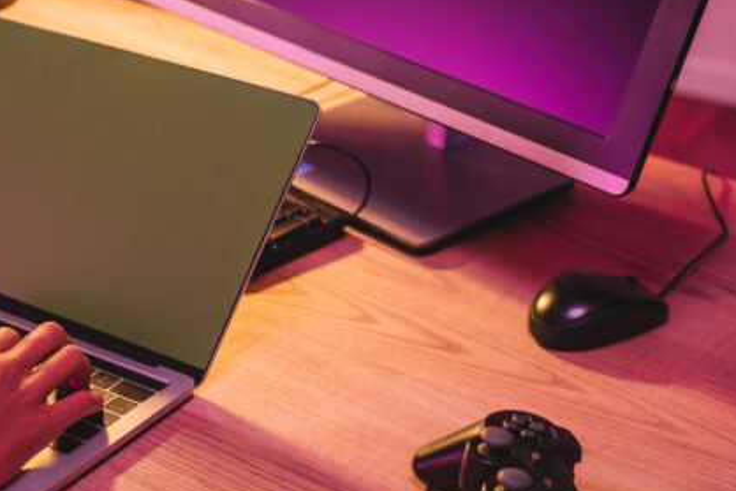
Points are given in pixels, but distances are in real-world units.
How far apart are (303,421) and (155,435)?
3.9 inches

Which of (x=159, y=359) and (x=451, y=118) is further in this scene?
(x=451, y=118)

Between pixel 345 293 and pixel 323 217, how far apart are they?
9cm

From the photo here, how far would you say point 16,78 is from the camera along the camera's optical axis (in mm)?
964

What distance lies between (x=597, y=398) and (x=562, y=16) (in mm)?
290

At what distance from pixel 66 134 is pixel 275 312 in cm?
21

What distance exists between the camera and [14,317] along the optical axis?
92 centimetres

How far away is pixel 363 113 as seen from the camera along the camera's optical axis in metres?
1.26

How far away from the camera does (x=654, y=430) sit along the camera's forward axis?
90cm

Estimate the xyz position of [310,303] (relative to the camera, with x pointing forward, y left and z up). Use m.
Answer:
(1.00, 0.04, -0.04)

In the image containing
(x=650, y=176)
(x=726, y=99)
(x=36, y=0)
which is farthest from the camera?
(x=726, y=99)

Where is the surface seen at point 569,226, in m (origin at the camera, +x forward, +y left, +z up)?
(1.14, -0.17, 0.02)

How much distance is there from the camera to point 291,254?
1.04 meters

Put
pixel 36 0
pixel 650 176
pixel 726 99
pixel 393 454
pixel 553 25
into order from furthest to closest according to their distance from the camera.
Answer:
pixel 726 99 → pixel 36 0 → pixel 650 176 → pixel 553 25 → pixel 393 454

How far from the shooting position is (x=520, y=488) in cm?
76

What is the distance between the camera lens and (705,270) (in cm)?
110

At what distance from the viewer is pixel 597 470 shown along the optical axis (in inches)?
33.7

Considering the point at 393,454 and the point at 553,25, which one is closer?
the point at 393,454

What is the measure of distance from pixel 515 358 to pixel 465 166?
274mm

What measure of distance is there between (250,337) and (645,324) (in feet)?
0.96

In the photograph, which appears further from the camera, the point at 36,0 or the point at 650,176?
the point at 36,0

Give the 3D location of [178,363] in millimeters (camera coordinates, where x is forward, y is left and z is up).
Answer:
(885, 129, -81)

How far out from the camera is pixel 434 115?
1.07 m
